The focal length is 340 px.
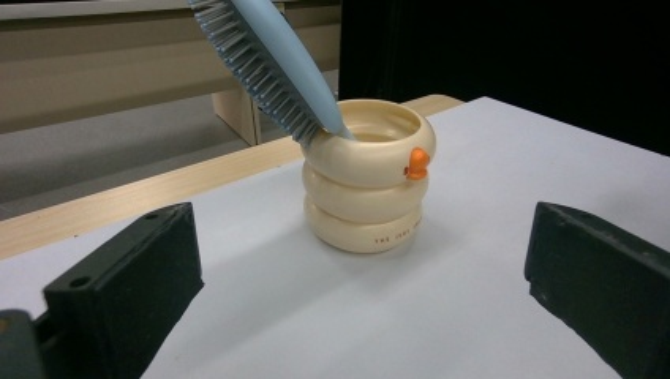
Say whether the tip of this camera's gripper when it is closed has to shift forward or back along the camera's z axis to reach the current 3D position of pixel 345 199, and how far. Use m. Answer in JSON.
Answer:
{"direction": "forward", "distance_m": 0.135}

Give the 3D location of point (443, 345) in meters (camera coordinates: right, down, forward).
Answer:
(0.070, 0.100, 0.220)

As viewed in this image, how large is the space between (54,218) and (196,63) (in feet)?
4.377

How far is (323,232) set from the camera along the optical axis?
0.278 m

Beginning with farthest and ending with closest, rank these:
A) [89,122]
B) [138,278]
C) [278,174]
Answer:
1. [89,122]
2. [278,174]
3. [138,278]

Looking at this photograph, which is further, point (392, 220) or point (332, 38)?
point (332, 38)

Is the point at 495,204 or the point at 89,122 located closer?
the point at 495,204

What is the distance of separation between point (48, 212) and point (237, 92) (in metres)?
1.536

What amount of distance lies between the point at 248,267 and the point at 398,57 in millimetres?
1303

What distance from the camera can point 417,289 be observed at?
25.5 cm

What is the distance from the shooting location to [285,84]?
201 millimetres

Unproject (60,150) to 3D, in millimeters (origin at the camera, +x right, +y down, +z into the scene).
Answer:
(-1477, -212, 1831)

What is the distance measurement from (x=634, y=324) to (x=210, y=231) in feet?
0.969

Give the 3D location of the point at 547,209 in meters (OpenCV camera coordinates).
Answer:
(0.053, 0.005, 0.085)

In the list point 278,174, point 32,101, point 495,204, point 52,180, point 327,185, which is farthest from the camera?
point 52,180

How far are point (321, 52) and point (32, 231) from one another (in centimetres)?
167.3

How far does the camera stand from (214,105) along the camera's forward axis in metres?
2.196

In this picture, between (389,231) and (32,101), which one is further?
(32,101)

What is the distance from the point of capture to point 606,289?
7.0 centimetres

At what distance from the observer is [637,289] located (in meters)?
0.064

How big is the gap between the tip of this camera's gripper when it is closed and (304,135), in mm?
128

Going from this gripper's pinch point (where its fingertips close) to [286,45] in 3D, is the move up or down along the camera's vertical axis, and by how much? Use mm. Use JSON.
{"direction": "up", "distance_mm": 85}

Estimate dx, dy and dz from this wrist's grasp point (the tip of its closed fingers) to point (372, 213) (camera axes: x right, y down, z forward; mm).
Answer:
(17, 10, 137)

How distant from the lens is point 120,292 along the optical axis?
62mm

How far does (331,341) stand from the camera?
0.221 meters

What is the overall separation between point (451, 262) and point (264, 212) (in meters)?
0.174

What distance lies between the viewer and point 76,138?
194.4cm
